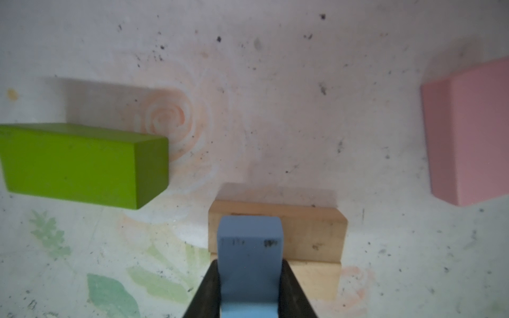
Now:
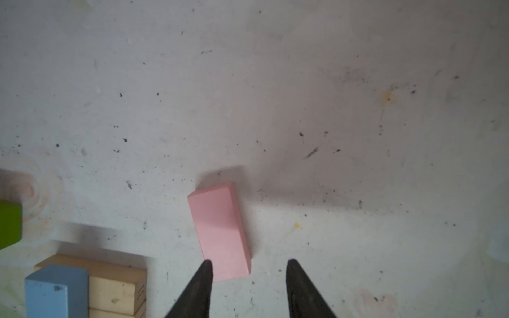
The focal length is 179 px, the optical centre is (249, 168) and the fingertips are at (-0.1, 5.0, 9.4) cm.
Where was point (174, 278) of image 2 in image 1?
[371, 215]
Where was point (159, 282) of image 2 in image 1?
[351, 222]
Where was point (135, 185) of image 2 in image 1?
[331, 89]
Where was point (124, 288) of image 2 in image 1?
[332, 228]
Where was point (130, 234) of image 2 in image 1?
[317, 162]
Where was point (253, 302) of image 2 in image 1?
[476, 236]
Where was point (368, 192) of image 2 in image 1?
out of view
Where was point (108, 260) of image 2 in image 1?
[284, 200]
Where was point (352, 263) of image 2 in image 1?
out of view
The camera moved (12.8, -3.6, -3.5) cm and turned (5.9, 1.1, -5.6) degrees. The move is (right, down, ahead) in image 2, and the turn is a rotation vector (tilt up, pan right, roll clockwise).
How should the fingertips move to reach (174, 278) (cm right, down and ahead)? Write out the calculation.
In image 1: (371, 215)
Lens distortion: small
Corrected for the turn = (371, 215) rotated by (-5.9, -1.1, 5.6) degrees = (364, 247)
Parallax in x = 364 - 174 = 190 px
Pixels from centre = 364 - 249 = 115 px
Depth = (focal length · move right - pixels from centre · move ahead) / parallax = (179 · 12.8 - 115 · (-3.5)) / 190 = (2291.2 - (-402.5)) / 190 = 2693.7 / 190 = 14.2 cm
Right of the camera ≈ -6.0 cm
Down from the camera ≈ 8.2 cm
Offset = (right, down, depth) - fingertips = (-6.0, 8.2, 14.2) - (-0.1, 5.0, 9.4) = (-5.9, 3.2, 4.8) cm
Between the fingers? no
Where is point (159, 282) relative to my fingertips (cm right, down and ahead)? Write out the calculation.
In image 1: (351, 222)
Lens distortion: small
Corrected for the turn = (351, 222) rotated by (-5.9, -1.1, 5.6) degrees = (344, 252)
Parallax in x = 344 - 159 = 185 px
Pixels from centre = 344 - 249 = 95 px
Depth = (focal length · move right - pixels from centre · move ahead) / parallax = (179 · 12.8 - 95 · (-3.5)) / 185 = (2291.2 - (-332.5)) / 185 = 2623.7 / 185 = 14.2 cm
Right of the camera ≈ -7.1 cm
Down from the camera ≈ 8.5 cm
Offset = (right, down, depth) - fingertips = (-7.1, 8.5, 14.2) - (-0.1, 5.0, 9.4) = (-7.0, 3.5, 4.8) cm
Between the fingers? no
